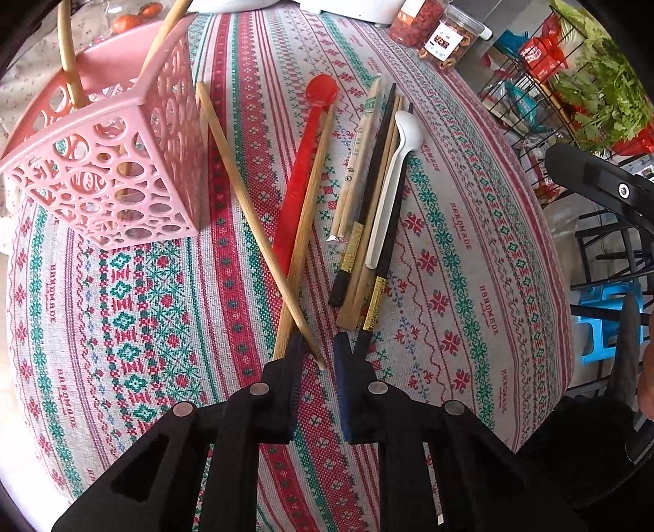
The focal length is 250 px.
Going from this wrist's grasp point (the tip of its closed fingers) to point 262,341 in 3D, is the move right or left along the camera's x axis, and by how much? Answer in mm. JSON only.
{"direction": "left", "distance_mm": 30}

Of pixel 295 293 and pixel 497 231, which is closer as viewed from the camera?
pixel 295 293

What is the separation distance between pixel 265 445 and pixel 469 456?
0.357 feet

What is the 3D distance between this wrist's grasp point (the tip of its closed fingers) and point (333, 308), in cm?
2.1

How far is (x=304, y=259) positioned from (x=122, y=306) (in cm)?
11.3

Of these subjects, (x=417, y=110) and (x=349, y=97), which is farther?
(x=417, y=110)

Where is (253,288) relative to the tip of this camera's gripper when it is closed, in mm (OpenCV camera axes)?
(-36, -28, 3)

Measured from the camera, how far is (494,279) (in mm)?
175

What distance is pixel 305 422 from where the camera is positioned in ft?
0.402

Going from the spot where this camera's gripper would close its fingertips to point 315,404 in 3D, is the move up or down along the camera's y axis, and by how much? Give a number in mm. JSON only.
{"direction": "down", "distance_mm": 36}

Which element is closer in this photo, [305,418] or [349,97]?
[305,418]

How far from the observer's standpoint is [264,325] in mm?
131

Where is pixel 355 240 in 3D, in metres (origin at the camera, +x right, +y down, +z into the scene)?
(0.021, -0.021, 0.147)

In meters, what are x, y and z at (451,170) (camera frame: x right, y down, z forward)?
(0.122, -0.098, 0.195)

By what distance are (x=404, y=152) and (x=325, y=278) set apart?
121 mm

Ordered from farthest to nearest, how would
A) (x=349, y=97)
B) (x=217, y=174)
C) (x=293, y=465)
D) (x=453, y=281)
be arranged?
(x=349, y=97)
(x=453, y=281)
(x=217, y=174)
(x=293, y=465)

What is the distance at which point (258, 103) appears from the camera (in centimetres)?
16.3

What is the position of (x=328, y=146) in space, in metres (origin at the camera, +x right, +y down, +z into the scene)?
(0.006, -0.095, 0.167)

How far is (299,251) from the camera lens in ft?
0.455

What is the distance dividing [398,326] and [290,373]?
8.6 centimetres

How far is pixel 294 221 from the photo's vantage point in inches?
5.68

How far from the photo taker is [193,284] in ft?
0.413

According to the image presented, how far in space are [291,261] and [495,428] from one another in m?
0.209

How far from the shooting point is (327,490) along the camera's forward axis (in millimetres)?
111

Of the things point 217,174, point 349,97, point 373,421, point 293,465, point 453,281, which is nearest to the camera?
point 373,421

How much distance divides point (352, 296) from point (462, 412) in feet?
0.294

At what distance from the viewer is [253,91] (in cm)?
16.5
